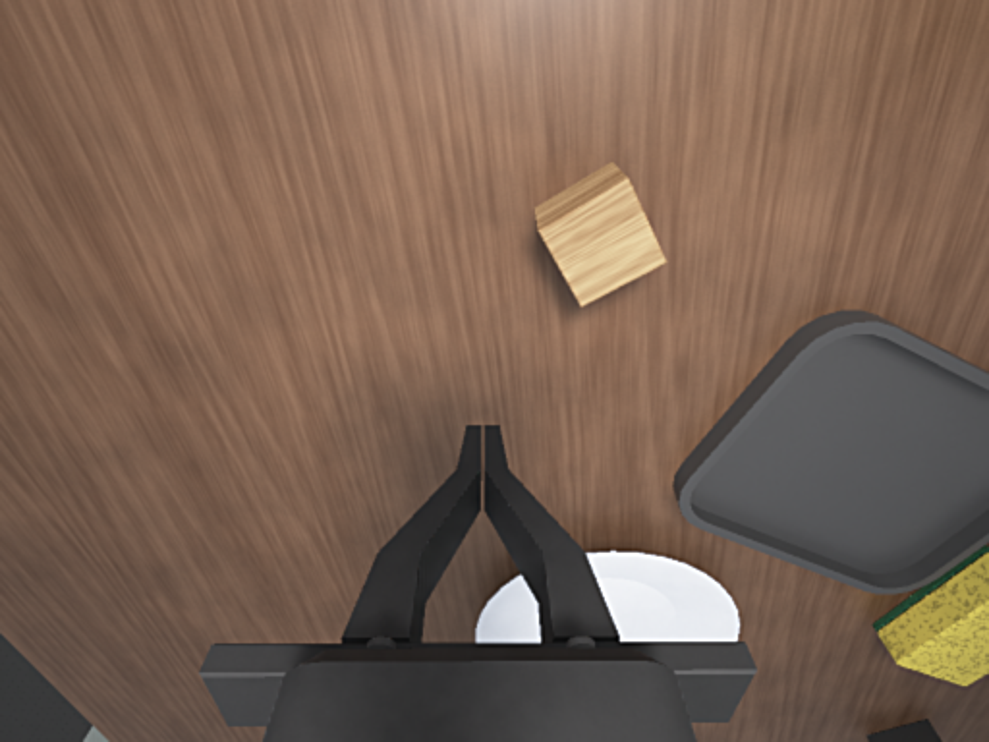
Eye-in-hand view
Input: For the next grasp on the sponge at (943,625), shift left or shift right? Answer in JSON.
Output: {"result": "right"}
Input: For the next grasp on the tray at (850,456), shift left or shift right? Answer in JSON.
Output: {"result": "right"}
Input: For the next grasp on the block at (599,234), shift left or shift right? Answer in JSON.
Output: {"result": "right"}
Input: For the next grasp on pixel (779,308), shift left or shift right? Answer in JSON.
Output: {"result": "right"}
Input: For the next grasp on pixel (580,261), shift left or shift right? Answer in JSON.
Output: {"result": "right"}
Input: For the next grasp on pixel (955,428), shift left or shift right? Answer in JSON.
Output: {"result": "right"}
